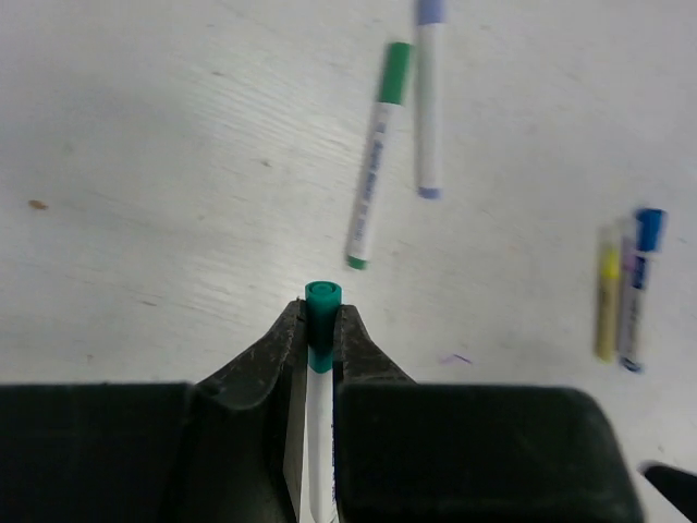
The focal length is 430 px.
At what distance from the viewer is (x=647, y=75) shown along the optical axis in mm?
289

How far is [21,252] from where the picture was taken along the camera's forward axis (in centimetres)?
19.6

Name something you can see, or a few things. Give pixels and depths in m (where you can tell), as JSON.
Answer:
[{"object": "worktop", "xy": [131, 163], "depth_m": 0.201}, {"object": "white-barrelled pen", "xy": [316, 436]}]

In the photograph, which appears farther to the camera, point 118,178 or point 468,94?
point 468,94

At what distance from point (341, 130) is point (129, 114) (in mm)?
104

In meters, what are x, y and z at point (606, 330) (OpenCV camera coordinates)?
(0.215, 0.053, 0.343)

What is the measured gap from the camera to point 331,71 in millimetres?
219

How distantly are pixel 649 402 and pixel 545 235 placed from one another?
243mm

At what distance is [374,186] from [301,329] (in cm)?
13.7

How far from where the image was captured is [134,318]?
0.22 meters

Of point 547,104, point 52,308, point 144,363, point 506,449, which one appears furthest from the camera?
point 547,104

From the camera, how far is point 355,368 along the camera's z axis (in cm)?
8.8

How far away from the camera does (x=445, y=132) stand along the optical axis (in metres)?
0.25

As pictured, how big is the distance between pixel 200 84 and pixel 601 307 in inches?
13.02

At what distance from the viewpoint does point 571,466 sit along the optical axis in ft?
0.10

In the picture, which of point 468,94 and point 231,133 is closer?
point 231,133

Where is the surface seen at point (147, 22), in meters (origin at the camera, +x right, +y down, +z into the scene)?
(-0.085, -0.107, 0.186)

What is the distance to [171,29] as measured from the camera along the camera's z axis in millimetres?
190
